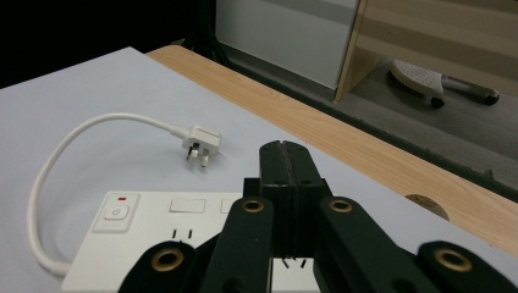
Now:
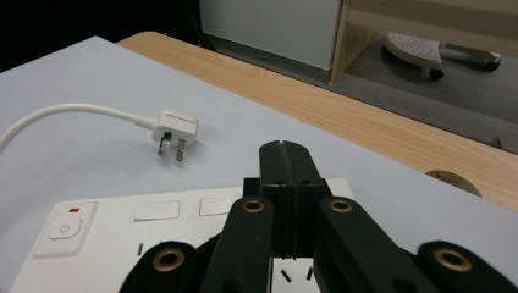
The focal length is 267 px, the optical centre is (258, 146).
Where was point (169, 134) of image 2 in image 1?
[197, 145]
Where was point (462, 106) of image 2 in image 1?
[459, 136]
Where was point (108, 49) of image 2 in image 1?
[140, 60]
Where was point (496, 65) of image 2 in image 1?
[495, 99]
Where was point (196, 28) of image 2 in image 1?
[212, 38]
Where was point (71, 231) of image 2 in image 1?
[121, 214]
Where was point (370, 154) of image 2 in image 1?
[361, 176]
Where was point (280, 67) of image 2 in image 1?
[288, 82]
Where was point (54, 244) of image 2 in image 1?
[108, 224]
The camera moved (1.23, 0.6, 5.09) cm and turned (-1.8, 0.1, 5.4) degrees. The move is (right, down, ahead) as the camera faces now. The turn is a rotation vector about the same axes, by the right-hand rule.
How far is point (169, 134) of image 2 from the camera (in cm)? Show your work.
Same point in image 1: (197, 145)
Lens distortion: small
Corrected for the turn = (197, 145) rotated by (1.8, -0.1, -5.4) degrees = (196, 142)
Disparity in x = 196 − 169 = 27 px
Pixels from centre = 196 − 258 = -62 px
Depth = (focal length × move right − pixels from centre × move ahead) / disparity = (267 × 1.23 − (-62) × 5.09) / 27 = (328.41 − (-315.58)) / 27 = 643.99 / 27 = 23.9 cm
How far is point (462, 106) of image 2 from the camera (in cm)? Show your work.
Same point in image 1: (459, 136)
Lens distortion: small
Corrected for the turn = (459, 136) rotated by (1.8, -0.1, -5.4) degrees = (457, 109)
Disparity in x = 457 − 462 = -5 px, too small to triangulate
Estimated depth ≈ 128.0 cm
